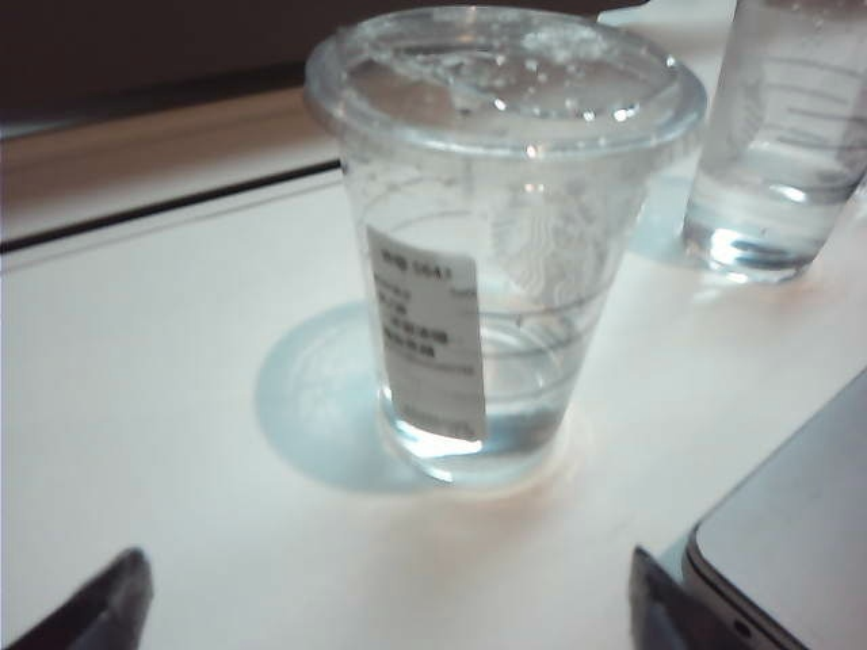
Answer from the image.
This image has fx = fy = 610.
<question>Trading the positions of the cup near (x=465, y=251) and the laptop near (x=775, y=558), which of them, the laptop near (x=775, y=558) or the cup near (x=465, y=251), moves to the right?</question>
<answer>the cup</answer>
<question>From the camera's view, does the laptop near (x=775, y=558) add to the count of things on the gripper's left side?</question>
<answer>no</answer>
